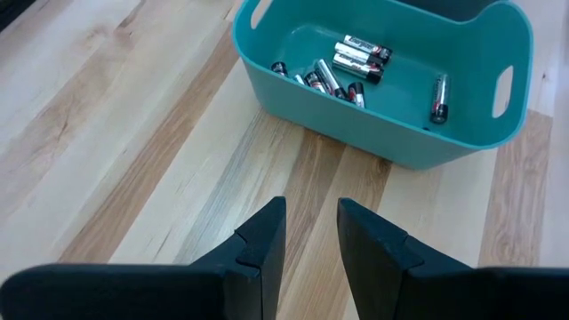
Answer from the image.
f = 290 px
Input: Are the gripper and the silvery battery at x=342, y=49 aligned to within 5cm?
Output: no
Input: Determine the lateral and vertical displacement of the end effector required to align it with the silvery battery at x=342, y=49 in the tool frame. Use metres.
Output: 0.043m to the right; 0.064m up
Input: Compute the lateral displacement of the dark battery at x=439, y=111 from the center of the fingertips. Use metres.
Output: 0.126m to the right
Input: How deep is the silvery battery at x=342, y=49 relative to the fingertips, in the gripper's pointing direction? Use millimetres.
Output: 205mm
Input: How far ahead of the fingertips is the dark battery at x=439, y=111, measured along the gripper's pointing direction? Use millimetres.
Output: 161mm
